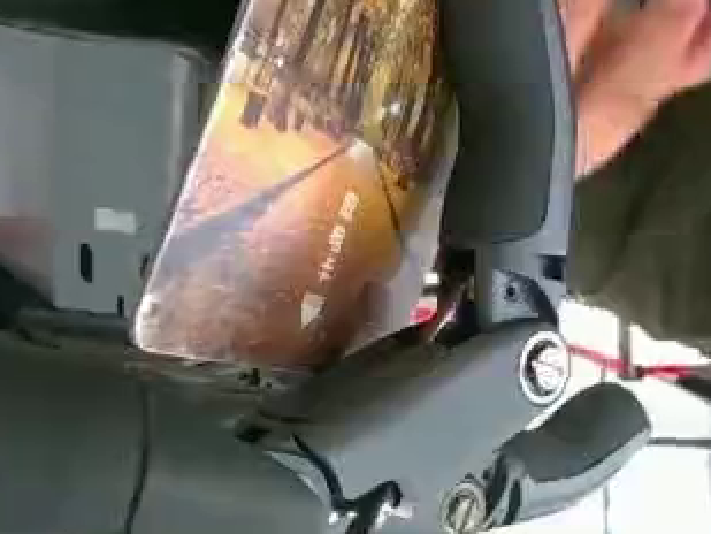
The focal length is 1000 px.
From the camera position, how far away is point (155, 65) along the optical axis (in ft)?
4.940

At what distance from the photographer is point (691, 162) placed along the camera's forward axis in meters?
0.683

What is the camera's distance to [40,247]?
1.288 metres

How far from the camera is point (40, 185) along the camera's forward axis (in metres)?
1.300

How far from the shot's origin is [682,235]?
2.278 ft

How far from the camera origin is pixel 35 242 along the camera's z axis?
1295 millimetres

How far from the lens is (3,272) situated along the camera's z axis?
133.0 centimetres
